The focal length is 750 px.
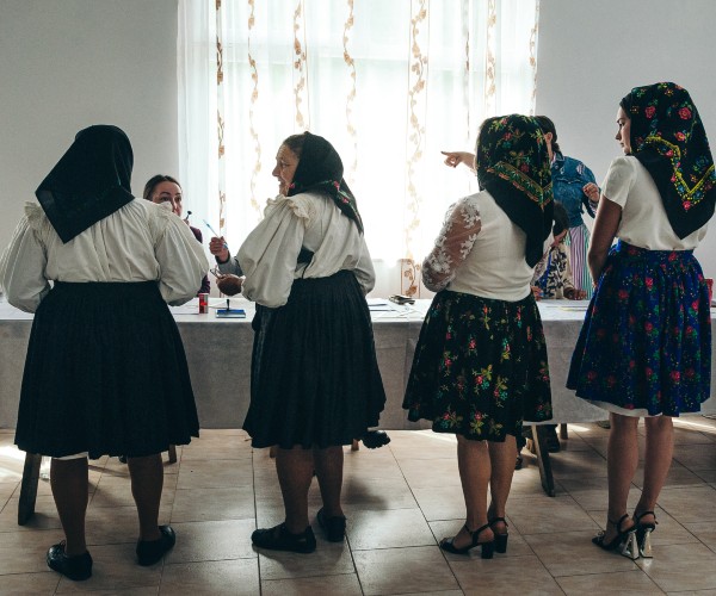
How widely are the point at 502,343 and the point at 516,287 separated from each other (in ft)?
0.54

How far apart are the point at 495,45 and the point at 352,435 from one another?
3105 mm

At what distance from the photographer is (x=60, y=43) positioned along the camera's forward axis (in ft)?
13.5

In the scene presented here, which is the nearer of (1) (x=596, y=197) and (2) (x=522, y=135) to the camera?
(2) (x=522, y=135)

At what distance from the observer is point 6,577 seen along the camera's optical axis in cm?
211

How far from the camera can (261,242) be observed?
2.07 metres

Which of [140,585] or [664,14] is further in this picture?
[664,14]

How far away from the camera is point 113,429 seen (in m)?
2.03

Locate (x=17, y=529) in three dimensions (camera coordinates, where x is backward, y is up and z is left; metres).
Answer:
(-2.41, -0.75, 1.10)

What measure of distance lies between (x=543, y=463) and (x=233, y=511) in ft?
3.75

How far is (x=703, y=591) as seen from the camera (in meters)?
2.08

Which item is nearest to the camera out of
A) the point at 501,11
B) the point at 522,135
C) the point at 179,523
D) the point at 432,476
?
the point at 522,135

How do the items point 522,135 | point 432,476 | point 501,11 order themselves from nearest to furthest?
point 522,135 → point 432,476 → point 501,11

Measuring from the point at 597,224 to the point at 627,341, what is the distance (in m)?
0.35

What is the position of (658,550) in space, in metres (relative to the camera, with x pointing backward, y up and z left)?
(-2.32, -0.78, -0.93)

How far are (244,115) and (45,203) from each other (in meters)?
2.52

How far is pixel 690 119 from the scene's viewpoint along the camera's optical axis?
81.7 inches

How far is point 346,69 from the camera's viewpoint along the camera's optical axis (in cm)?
438

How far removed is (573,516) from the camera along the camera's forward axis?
258 cm

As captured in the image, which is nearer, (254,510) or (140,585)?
(140,585)

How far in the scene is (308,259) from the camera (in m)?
2.13

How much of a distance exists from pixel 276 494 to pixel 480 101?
2837 millimetres

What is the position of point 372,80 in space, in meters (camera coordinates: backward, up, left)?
(-4.43, 1.29, -0.09)
